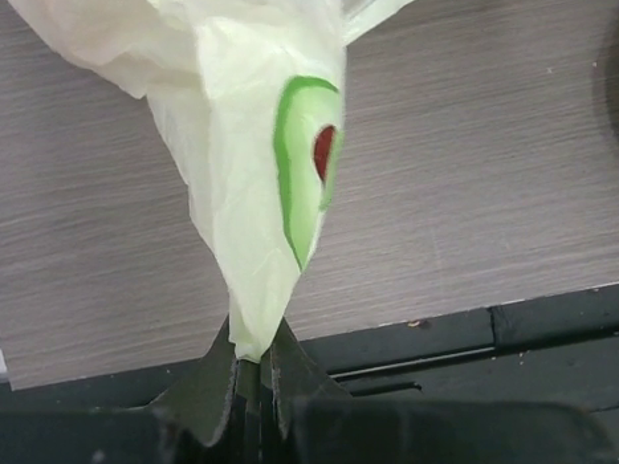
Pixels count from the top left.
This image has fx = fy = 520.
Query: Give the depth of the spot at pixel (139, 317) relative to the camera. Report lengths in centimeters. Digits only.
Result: 40.8
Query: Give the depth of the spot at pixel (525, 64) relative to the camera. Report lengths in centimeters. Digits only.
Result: 41.0
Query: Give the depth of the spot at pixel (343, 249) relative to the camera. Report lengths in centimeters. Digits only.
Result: 41.4
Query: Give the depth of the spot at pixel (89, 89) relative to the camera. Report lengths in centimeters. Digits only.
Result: 39.1
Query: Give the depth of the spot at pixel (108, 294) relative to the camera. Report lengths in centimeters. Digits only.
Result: 40.5
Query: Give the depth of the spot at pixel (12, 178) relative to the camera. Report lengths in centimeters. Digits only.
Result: 39.3
